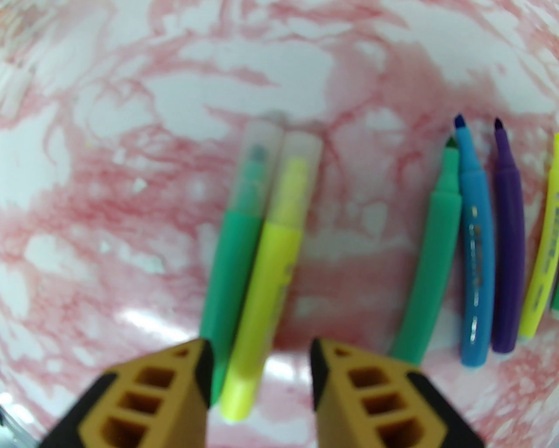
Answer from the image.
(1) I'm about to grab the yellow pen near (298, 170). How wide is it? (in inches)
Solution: 0.6
